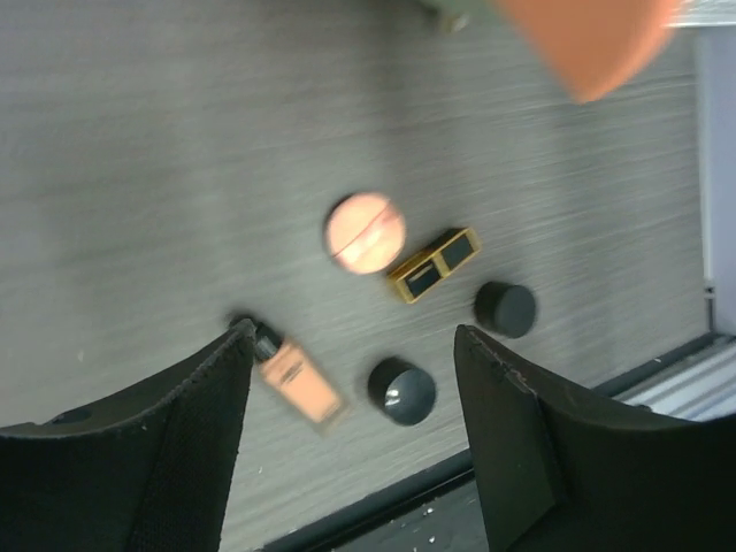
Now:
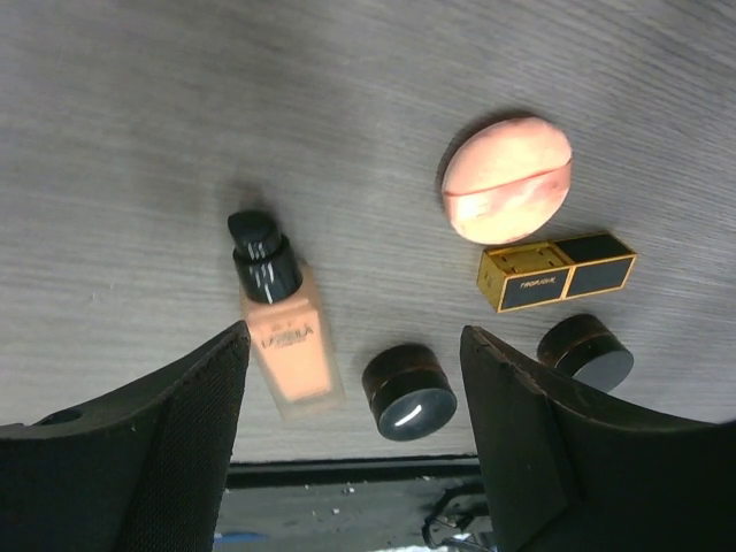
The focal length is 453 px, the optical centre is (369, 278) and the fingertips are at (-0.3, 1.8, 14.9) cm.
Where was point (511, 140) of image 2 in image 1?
[346, 212]
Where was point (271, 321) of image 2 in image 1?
[276, 367]
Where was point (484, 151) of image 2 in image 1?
[337, 224]
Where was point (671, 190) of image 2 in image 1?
[467, 187]
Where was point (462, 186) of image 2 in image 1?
[338, 247]
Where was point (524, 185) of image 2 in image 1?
[371, 228]
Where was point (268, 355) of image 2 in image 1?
[285, 390]
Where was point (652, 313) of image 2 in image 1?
[536, 259]
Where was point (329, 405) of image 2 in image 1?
[345, 413]
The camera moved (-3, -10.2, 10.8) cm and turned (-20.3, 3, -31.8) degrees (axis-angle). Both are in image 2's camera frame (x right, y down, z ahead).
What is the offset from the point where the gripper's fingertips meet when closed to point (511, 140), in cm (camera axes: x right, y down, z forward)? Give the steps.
Same point in image 1: (346, 212)
Lens distortion: small
Without the rotation = (346, 212) rotated by (20.3, -3, 31.8) degrees = (410, 30)
Disparity in y = 30 - 140 = -110 px
Pixels from centre = 30 - 278 = -248 px
Depth = (focal length * move down - pixels from centre * move ahead) / disparity = (453 * (-10.2) - (-248) * 10.8) / (-110) = (-4620.6 - (-2678.4)) / (-110) = -1942.2 / (-110) = 17.7 cm
Right of the camera = (x - centre x) * depth / focal length = (511 - 369) * 17.7 / 453 = 5.5 cm
Down from the camera = (y - centre y) * depth / focal length = (140 - 278) * 17.7 / 453 = -5.4 cm
From the fingertips = (right, down, depth) - fingertips = (5.5, -5.4, 17.7) - (-0.3, 1.8, 14.9) = (5.8, -7.2, 2.8) cm
Would the fingertips close on that exact spot? no
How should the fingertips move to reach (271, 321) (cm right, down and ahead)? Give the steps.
Same point in image 1: (276, 367)
Lens distortion: small
Without the rotation = (276, 367) rotated by (20.3, -3, 31.8) degrees = (261, 142)
Disparity in y = 142 - 321 = -179 px
Pixels from centre = 142 - 278 = -136 px
Depth = (focal length * move down - pixels from centre * move ahead) / disparity = (453 * (-10.2) - (-136) * 10.8) / (-179) = (-4620.6 - (-1468.8)) / (-179) = -3151.8 / (-179) = 17.6 cm
Right of the camera = (x - centre x) * depth / focal length = (271 - 369) * 17.6 / 453 = -3.8 cm
Down from the camera = (y - centre y) * depth / focal length = (321 - 278) * 17.6 / 453 = 1.7 cm
From the fingertips = (right, down, depth) - fingertips = (-3.8, 1.7, 17.6) - (-0.3, 1.8, 14.9) = (-3.5, -0.1, 2.7) cm
Would the fingertips close on that exact spot? no
